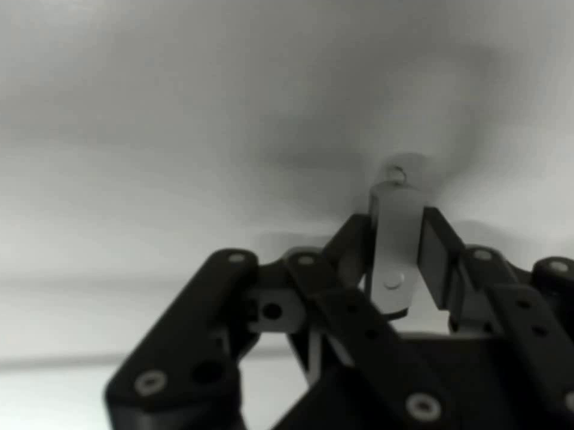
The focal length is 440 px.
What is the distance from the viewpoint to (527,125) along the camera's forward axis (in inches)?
6.28

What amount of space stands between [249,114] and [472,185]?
0.089 m

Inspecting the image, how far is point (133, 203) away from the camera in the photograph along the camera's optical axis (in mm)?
138

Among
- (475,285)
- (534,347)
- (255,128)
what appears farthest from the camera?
(255,128)

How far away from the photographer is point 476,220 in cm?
17.0

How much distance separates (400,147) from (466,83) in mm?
31

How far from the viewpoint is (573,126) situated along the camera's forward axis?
165mm

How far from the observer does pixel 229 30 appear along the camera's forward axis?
0.125 meters

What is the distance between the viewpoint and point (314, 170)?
0.147 meters

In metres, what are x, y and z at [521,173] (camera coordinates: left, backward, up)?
(-0.091, -0.167, 0.016)

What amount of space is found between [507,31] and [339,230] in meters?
0.088

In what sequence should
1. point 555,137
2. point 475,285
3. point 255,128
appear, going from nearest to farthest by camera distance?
point 475,285, point 255,128, point 555,137

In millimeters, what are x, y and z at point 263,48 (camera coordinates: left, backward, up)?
(7, -129, 49)

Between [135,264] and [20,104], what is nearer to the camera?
[20,104]

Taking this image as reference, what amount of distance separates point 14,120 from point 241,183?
6.4 centimetres

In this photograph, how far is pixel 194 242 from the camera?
147 mm

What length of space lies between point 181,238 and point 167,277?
0.015 metres

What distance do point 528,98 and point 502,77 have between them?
15mm

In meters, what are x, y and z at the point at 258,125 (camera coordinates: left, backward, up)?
(0.009, -0.137, 0.028)

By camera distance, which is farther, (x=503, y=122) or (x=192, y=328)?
(x=503, y=122)

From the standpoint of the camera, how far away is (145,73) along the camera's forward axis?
12.5cm

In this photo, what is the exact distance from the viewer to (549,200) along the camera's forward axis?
17.4 cm

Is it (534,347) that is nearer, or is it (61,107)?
(534,347)
